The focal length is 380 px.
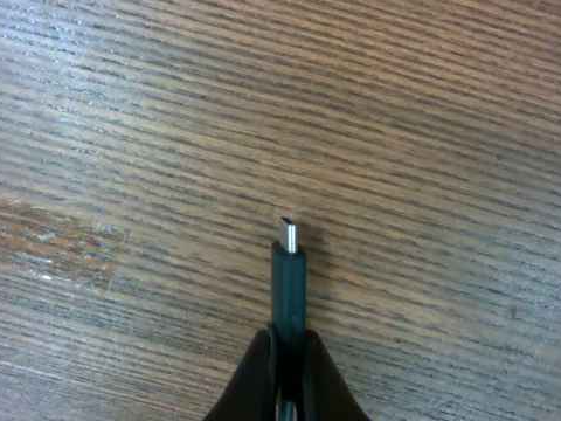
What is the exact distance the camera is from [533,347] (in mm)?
96

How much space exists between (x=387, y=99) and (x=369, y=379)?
0.233ft

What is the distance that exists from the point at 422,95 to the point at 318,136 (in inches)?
1.03

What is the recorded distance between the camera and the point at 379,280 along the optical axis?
95 millimetres

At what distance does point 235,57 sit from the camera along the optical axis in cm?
8.9

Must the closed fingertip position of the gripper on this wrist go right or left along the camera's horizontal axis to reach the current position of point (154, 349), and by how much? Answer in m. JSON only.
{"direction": "left", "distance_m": 0.034}

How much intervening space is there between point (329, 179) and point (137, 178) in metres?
0.047

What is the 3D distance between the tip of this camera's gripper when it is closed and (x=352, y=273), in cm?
2.5

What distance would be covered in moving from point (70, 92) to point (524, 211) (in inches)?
4.47

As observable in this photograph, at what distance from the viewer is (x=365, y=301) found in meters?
0.096

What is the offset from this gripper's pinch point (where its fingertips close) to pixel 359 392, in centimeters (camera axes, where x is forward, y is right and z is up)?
(0.4, 1.9, -1.3)

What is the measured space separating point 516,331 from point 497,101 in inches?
2.29

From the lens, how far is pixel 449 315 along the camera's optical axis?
0.096 metres

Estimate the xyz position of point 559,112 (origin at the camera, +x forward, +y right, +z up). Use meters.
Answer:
(0.088, 0.067, 0.023)

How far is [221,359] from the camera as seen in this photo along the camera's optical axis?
99mm

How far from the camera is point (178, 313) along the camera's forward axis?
0.320 ft

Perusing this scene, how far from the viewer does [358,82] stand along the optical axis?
0.089 meters

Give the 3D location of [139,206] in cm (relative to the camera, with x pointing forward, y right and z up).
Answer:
(9.4, -3.5, 0.1)

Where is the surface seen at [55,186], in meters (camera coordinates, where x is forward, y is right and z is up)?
(0.094, -0.055, 0.006)

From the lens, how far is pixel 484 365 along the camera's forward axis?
97 mm

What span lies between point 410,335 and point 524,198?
4.4cm
